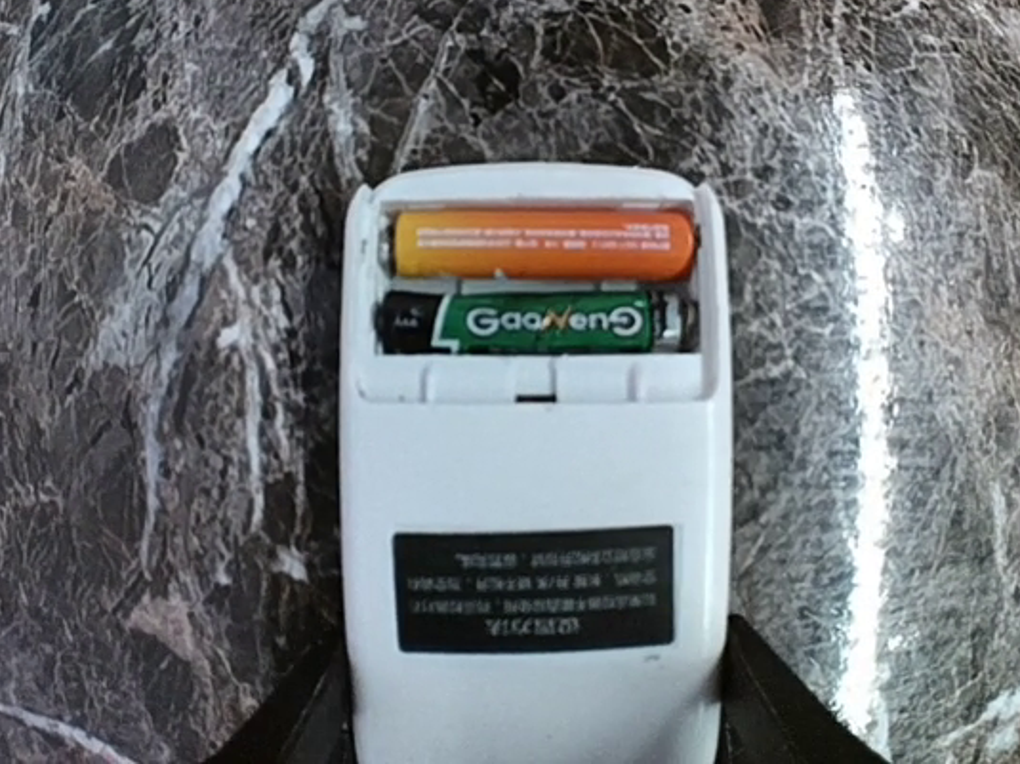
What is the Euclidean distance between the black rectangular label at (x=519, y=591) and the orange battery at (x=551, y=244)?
Around 2 inches, point to point.
